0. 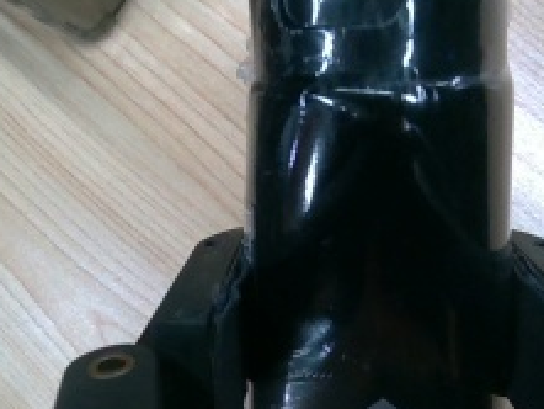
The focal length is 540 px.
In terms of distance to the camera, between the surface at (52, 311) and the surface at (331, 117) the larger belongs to the surface at (52, 311).
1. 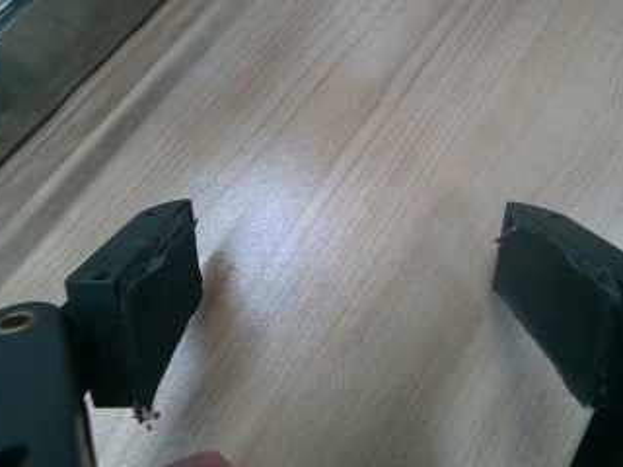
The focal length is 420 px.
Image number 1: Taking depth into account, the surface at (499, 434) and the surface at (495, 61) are 0.109 m apart.
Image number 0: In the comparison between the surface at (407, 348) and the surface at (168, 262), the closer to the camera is the surface at (407, 348).
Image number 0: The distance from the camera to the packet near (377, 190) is 0.074 m.
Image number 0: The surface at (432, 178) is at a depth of 0.073 m.
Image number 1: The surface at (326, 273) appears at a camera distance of 0.113 m.
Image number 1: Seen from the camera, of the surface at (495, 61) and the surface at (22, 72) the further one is the surface at (495, 61).
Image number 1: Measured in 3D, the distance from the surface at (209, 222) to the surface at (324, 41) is 0.069 m.
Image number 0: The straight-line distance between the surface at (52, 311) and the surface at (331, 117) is 0.145 m.
